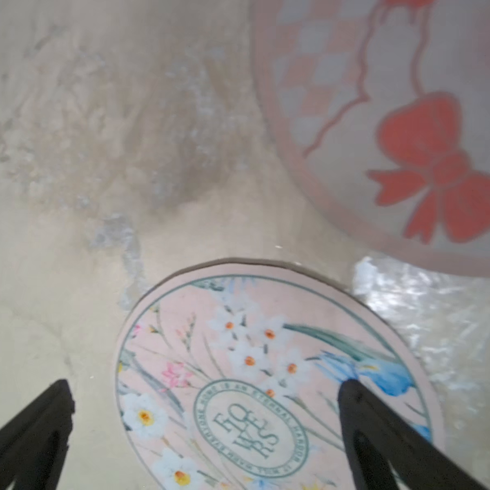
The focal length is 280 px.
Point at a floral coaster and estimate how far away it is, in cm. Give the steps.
Position in the image: (263, 381)
Opposite edges: (115, 374), (426, 374)
Size in the image = 426 - 115 = 311 px
Physical size ~ 16.9 cm
Depth = focal length * physical size / size in the image = 280 * 16.9 / 311 = 15.2 cm
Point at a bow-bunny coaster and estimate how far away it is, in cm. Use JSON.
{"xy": [434, 127], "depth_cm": 10.1}
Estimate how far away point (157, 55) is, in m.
0.124
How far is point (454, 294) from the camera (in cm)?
11.3
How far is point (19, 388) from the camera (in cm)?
21.6
